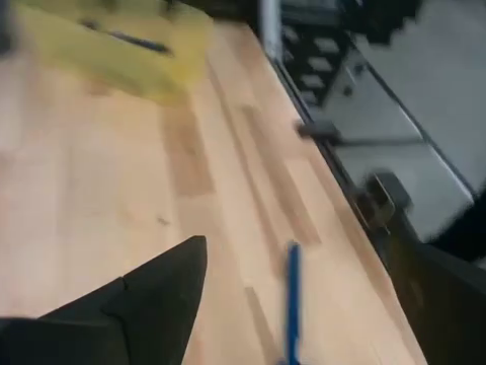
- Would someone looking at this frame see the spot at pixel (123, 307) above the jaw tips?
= no
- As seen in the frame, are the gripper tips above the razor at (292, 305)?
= yes
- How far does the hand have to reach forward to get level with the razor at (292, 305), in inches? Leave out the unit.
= 4.8
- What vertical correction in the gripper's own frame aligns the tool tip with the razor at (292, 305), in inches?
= down 5.1
